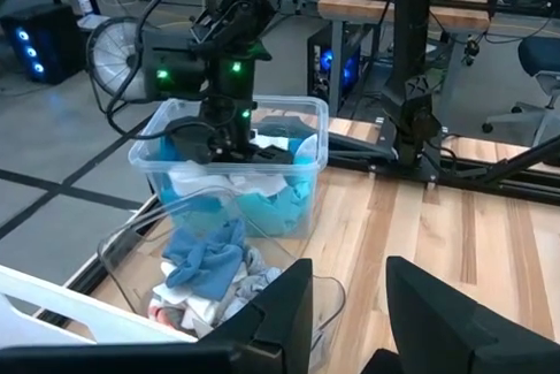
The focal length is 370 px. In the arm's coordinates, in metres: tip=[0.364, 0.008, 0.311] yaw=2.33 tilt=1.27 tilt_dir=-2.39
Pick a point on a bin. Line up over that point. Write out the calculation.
Bin: pixel (231, 183)
Where the gripper would land: below the image
Offset right in the image ≈ -0.127 m
Offset up in the image ≈ 0.352 m
Image right, in the arm's axes = (cos(yaw), sin(yaw)) = (cos(2.33), sin(2.33)) = (-0.688, 0.725)
Image up, in the arm's axes = (-sin(yaw), cos(yaw)) = (-0.725, -0.688)
Move = offset right × image right + offset up × image up = -0.127 × (-0.688, 0.725) + 0.352 × (-0.725, -0.688) = (-0.168, -0.334) m
New position = tip + move = (0.364, 0.008) + (-0.168, -0.334) = (0.196, -0.326) m
Length of the move = √((-0.168)² + (-0.334)²) = 0.374 m
Lined up before the move (within 0.02 m)? 0.374 ≥ 0.02, so no
